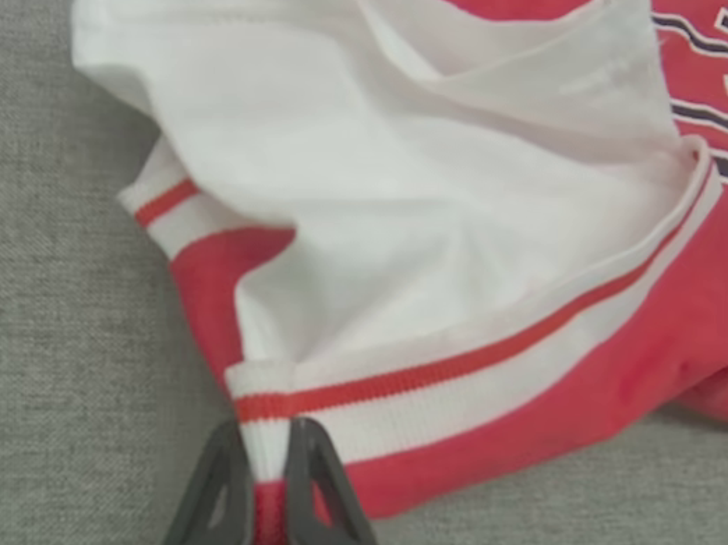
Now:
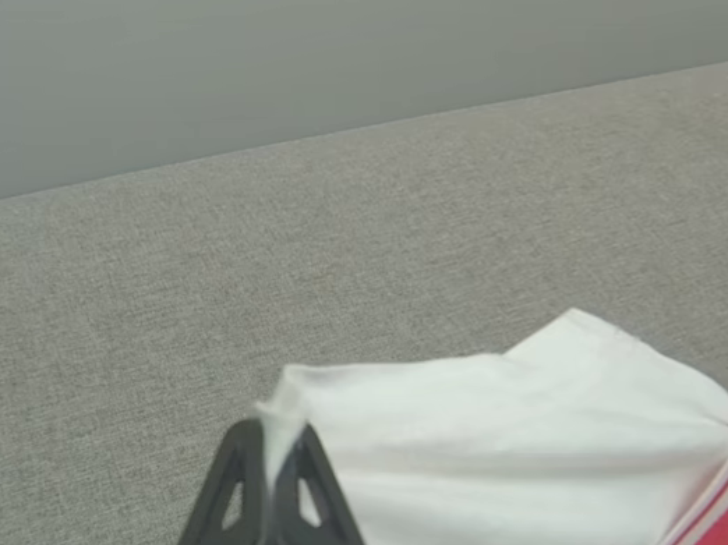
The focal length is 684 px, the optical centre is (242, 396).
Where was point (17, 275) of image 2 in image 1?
out of view
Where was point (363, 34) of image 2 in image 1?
out of view
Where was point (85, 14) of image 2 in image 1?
out of view
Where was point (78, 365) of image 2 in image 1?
out of view
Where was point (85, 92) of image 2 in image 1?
out of view
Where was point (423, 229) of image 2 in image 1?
out of view
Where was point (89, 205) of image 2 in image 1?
out of view
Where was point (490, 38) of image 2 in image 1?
out of view
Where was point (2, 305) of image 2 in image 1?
out of view
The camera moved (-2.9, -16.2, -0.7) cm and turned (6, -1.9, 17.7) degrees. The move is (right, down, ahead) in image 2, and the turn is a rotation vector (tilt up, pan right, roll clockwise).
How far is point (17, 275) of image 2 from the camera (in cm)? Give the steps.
In image 1: out of view, so can't triangulate
Depth ≈ 25.9 cm
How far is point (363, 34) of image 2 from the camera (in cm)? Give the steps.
In image 1: out of view, so can't triangulate
Depth ≈ 47.5 cm
